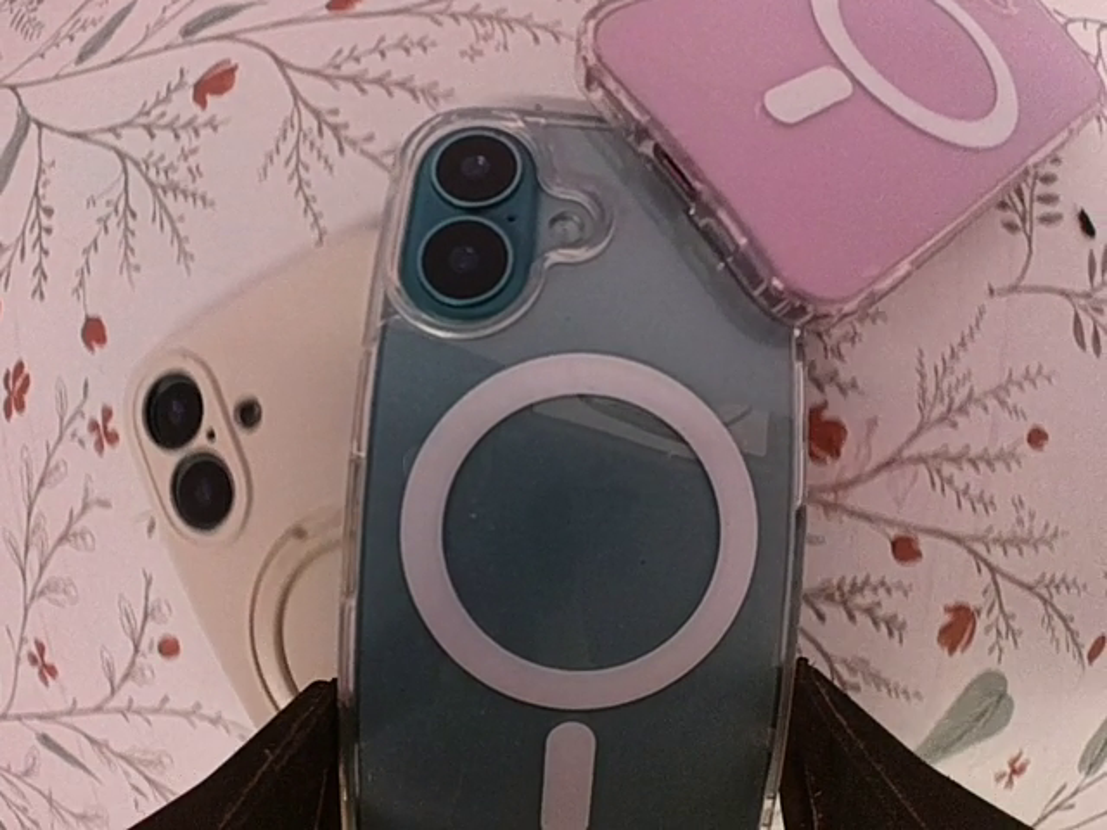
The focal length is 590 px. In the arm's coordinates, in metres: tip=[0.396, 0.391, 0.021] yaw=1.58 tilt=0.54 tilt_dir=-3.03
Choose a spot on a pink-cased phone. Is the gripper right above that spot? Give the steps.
Pink-cased phone: pixel (836, 134)
Spot straight below the gripper: (564, 713)
Gap right in the picture ≈ 0.053 m
Gap up in the picture ≈ 0.101 m
Picture right, in the arm's axes = (cos(yaw), sin(yaw)) = (cos(1.58), sin(1.58)) = (-0.009, 1.000)
Picture up, in the arm's axes = (-sin(yaw), cos(yaw)) = (-1.000, -0.009)
Move = gap right * picture right + gap up * picture up = 0.053 * (-0.009, 1.000) + 0.101 * (-1.000, -0.009) = (-0.101, 0.052) m
Target = tip + move = (0.396, 0.391) + (-0.101, 0.052) = (0.295, 0.443) m
Distance to move = sqrt((-0.101)^2 + 0.052^2) = 0.114 m
Lined up (within 0.02 m)? 0.114 >= 0.02, so no
